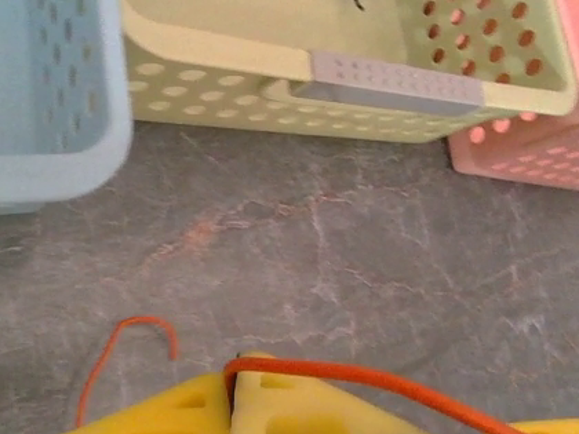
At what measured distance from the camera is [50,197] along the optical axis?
113mm

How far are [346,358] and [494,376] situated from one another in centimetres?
9.6

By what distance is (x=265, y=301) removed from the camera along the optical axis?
0.235m

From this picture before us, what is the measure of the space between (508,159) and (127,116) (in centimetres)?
22.5

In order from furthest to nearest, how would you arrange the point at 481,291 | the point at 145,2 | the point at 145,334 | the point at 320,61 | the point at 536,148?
the point at 481,291 → the point at 536,148 → the point at 145,2 → the point at 145,334 → the point at 320,61

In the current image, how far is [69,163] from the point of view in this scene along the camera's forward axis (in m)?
0.117

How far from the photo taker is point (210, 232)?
0.745 ft

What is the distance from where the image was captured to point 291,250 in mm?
248

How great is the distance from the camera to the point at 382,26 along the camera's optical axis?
30.9 cm

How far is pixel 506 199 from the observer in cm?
34.0

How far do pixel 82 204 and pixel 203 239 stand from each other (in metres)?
0.052

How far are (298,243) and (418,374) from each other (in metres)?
0.088

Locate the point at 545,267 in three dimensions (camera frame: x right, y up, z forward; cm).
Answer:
(15.2, -3.0, 34.5)

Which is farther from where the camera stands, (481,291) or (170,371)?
(481,291)

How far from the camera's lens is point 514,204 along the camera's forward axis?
34.3 cm

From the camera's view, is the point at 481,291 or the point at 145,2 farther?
the point at 481,291

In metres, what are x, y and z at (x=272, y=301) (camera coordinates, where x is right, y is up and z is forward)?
(-0.008, -0.036, 0.236)

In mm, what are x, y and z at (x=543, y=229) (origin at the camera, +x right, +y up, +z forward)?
(155, -7, 353)

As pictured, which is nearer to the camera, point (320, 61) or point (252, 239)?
point (320, 61)

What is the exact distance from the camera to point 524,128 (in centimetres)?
27.5

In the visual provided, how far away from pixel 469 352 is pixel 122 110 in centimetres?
23.3

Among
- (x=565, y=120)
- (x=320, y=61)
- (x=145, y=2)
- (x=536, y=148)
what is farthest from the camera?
(x=536, y=148)

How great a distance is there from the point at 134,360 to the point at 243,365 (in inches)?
5.04
